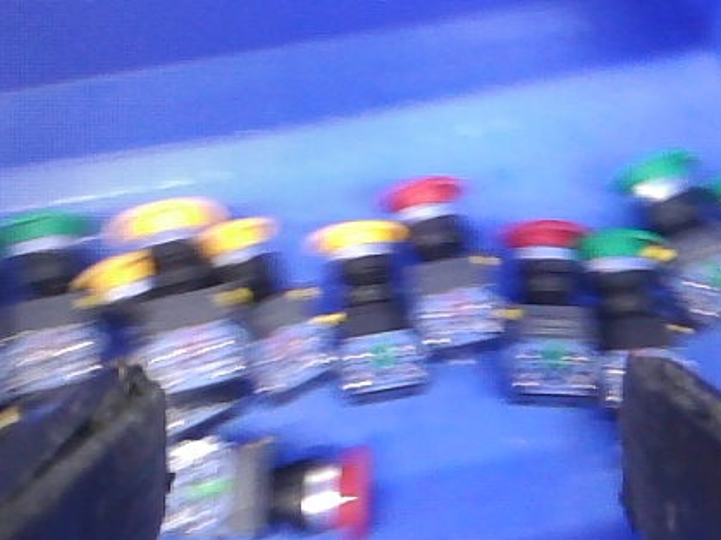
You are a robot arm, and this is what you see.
[INFO] deeper of point (553,473) and point (716,521): Point (553,473).
[INFO] deeper of point (233,513) and point (217,220): Point (217,220).
[INFO] 3D dist point (553,473) to point (355,260): 12.3cm.
[INFO] point (57,226) distance from lens: 36.1cm.
[INFO] point (355,260) observed depth: 36.2cm.
[INFO] range point (57,226) to point (217,220): 7.1cm.
